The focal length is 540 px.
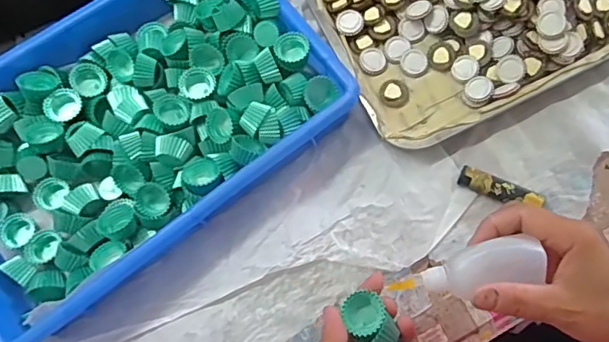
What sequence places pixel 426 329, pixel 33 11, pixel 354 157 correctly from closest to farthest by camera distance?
pixel 426 329, pixel 354 157, pixel 33 11

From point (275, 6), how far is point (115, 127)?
192 mm

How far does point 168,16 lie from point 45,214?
230mm

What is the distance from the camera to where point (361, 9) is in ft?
1.82

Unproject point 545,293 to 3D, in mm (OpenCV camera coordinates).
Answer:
(151, 77, 318)

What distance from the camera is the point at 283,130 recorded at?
0.49 m

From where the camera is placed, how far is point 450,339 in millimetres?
453

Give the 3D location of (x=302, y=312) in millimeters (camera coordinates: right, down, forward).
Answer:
(0, 127, 485)

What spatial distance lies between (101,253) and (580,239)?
400 millimetres

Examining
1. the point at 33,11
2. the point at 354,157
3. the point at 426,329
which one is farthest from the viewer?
the point at 33,11

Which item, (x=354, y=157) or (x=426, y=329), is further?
(x=354, y=157)

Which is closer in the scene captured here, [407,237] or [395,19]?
[407,237]

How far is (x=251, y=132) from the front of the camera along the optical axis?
0.49 meters

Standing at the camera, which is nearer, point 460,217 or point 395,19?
point 460,217

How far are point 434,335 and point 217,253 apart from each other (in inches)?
8.25

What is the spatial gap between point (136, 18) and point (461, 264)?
0.42 meters

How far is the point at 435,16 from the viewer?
53.3 centimetres

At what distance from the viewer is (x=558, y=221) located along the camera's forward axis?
328 millimetres

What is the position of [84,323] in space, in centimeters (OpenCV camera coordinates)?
(-19.4, 13.7, 51.8)

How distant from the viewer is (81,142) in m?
0.54

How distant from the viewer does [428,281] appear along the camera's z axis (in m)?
0.34

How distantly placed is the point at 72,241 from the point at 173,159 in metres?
0.11

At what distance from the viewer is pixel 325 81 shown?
49.6 centimetres
